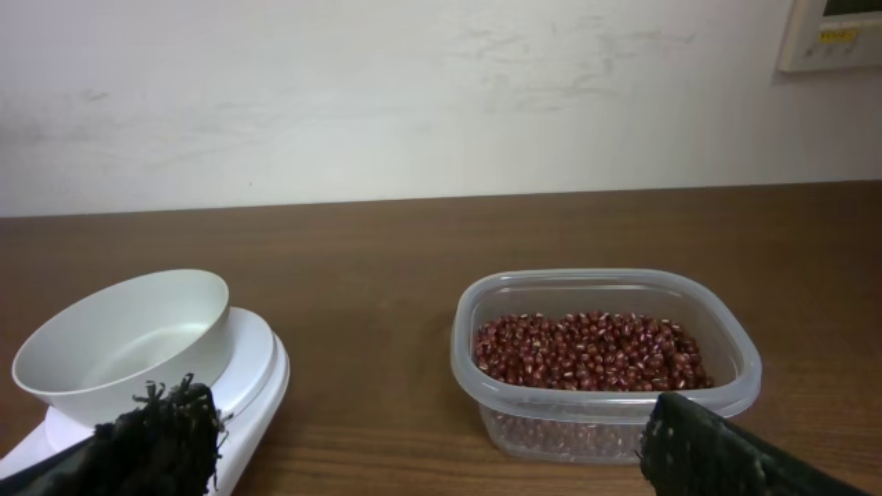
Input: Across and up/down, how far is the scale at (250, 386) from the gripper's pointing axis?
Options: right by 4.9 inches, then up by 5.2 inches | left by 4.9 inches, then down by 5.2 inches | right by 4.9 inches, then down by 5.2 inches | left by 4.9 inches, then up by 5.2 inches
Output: left by 4.9 inches, then down by 5.2 inches
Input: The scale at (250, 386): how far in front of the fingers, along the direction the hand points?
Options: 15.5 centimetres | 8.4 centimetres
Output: 15.5 centimetres
